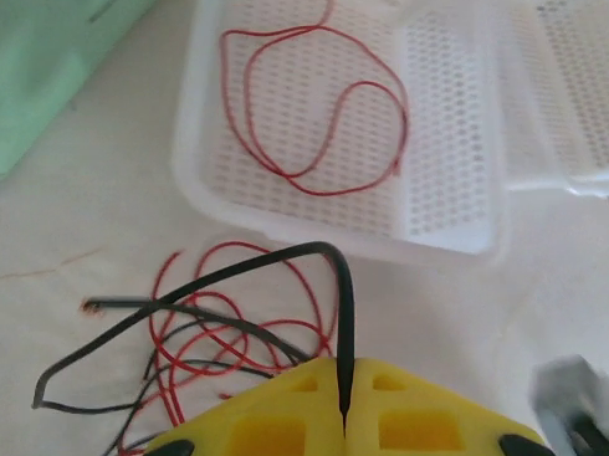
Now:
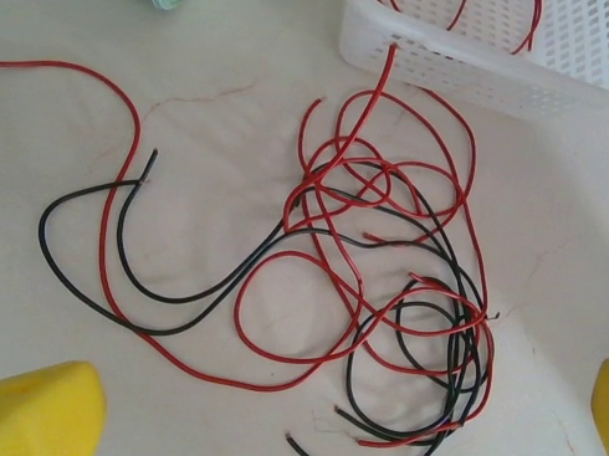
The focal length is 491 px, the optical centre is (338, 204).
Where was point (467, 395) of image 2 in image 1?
out of view
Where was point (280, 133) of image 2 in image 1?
[131, 299]
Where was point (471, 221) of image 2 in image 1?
hidden
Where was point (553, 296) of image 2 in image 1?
hidden
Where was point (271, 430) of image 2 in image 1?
out of view
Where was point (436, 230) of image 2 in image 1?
hidden
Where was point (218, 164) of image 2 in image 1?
[58, 345]
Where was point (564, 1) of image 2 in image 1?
[427, 129]
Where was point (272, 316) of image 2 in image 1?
out of view
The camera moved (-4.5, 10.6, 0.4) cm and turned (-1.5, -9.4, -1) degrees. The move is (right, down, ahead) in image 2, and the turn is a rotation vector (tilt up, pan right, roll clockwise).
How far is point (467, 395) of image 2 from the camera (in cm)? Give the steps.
In image 1: out of view, so can't triangulate
Estimated depth ≈ 34.9 cm
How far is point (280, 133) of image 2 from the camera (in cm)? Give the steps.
In image 1: (131, 299)
Lens distortion: small
Without the rotation = (131, 299) rotated by (1.5, 9.4, 1) degrees = (220, 278)
Shift in y = 278 - 133 = 145 px
Pixels from centre = 278 - 204 = 74 px
Depth = (focal length · move down - pixels from centre · move ahead) / shift = (491 · 10.6 - 74 · 0.4) / 145 = (5204.6 - 29.6) / 145 = 5175 / 145 = 35.7 cm
